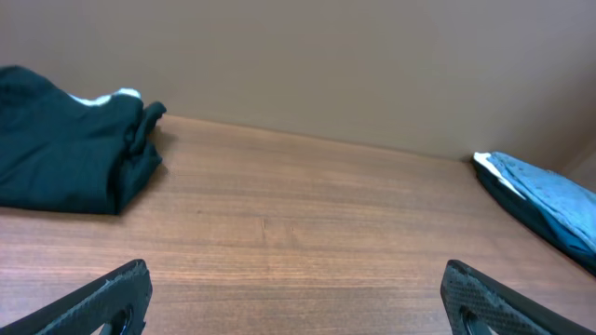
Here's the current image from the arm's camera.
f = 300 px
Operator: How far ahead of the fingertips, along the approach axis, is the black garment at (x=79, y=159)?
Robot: approx. 228 millimetres
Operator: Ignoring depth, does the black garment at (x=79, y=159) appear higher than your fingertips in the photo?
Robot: yes
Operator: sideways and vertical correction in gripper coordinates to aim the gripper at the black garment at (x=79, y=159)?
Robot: left by 240 millimetres, then down by 64 millimetres
